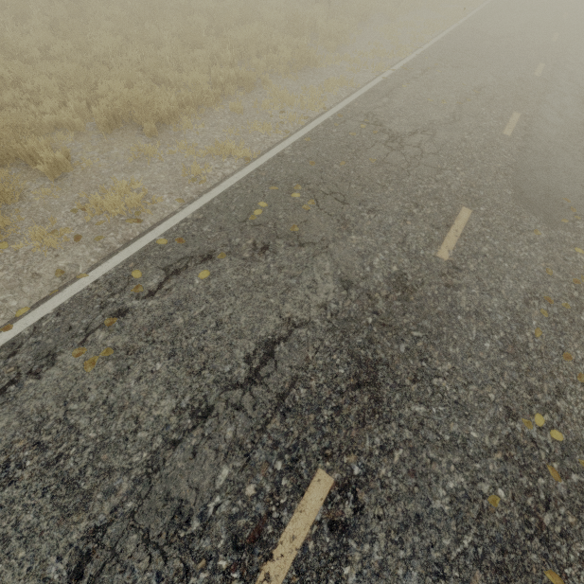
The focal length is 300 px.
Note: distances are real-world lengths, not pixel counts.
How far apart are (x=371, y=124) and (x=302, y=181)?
284cm

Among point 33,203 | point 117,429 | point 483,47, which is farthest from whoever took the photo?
point 483,47

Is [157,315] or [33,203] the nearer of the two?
[157,315]

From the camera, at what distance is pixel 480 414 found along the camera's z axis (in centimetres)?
340

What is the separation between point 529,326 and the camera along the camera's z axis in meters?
4.17

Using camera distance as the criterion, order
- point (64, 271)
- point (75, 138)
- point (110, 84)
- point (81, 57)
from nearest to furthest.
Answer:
point (64, 271) < point (75, 138) < point (110, 84) < point (81, 57)

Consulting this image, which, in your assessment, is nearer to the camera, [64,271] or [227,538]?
[227,538]

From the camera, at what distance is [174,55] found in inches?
306

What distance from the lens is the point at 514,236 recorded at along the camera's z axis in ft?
17.1

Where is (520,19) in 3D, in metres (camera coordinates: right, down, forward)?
(10.40, -12.45, 13.95)

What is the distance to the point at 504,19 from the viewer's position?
13.7 meters

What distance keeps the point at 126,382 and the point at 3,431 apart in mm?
1081

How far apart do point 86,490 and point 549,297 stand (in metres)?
6.10

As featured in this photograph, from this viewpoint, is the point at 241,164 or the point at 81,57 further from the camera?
the point at 81,57

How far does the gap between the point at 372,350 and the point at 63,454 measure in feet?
10.7

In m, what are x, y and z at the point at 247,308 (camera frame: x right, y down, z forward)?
(-0.56, 0.20, 3.80)

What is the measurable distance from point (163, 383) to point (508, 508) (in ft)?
11.9

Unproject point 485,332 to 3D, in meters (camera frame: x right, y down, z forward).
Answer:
(2.54, 0.53, 4.02)

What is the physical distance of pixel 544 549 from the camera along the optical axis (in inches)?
110

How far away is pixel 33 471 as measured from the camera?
2.64m

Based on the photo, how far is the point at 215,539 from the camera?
2505 millimetres

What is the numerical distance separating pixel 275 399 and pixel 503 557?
7.97 ft

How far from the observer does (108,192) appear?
4904 millimetres
